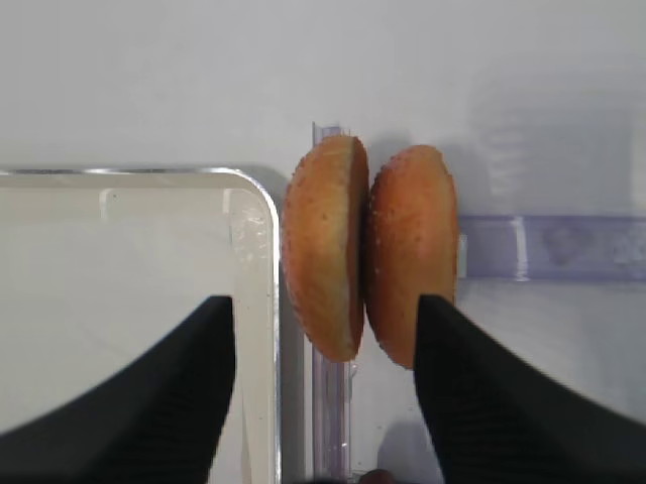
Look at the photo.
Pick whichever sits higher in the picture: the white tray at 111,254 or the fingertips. The white tray at 111,254
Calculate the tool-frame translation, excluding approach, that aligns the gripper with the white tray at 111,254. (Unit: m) 0.13 m left; 0.06 m down
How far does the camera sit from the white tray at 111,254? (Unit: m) 0.30 m
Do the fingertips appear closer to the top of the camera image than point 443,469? Yes
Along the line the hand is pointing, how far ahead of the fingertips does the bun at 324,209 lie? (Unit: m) 0.05 m
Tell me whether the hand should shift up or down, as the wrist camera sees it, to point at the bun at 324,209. Up
